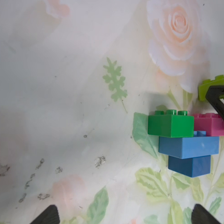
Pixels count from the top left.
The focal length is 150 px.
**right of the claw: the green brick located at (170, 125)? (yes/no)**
yes

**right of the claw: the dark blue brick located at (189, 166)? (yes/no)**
yes

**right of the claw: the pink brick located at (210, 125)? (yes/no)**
yes

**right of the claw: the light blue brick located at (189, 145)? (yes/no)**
yes

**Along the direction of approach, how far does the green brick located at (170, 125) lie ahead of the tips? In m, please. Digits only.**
0.061

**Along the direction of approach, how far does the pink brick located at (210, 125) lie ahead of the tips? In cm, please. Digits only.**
9.0

